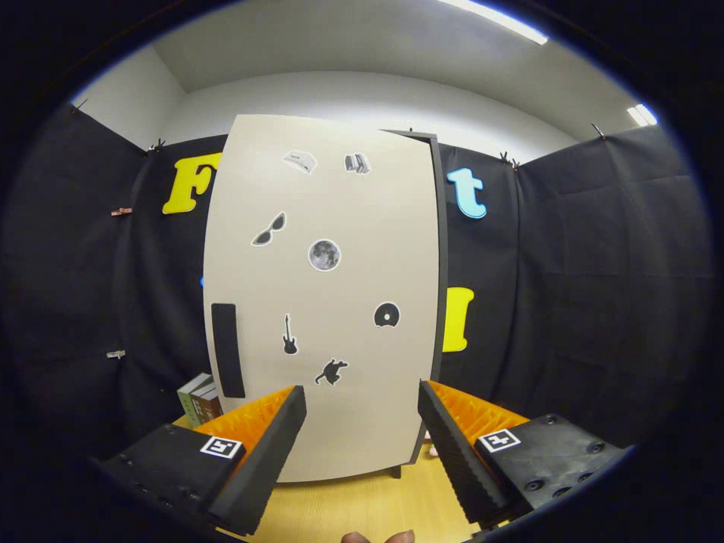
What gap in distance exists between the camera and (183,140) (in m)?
0.842

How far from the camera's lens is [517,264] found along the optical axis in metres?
1.060

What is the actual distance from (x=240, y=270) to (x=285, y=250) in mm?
72

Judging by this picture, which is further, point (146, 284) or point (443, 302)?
point (146, 284)

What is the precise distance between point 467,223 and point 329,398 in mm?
977

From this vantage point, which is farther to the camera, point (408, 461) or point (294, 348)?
point (408, 461)

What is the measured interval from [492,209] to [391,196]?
905 mm

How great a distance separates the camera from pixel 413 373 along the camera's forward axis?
39.8 centimetres

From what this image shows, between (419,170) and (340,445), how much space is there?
61.1 centimetres

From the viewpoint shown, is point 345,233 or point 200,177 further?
point 200,177

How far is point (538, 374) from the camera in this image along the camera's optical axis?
79.9cm

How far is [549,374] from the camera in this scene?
73.6 centimetres

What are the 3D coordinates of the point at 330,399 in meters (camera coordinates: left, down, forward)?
(0.051, 0.240, 0.354)

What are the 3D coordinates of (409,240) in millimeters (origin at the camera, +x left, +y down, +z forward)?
(-77, -58, 398)

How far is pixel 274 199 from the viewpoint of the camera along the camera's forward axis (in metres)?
0.326

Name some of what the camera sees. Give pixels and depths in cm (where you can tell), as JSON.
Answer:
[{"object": "dark vertical handle", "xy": [228, 350]}, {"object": "wooden table", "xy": [367, 505]}, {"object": "beige door", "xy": [322, 301], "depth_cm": 35.2}]

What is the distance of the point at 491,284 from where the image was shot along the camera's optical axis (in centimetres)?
102.5

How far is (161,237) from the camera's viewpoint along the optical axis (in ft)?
2.595
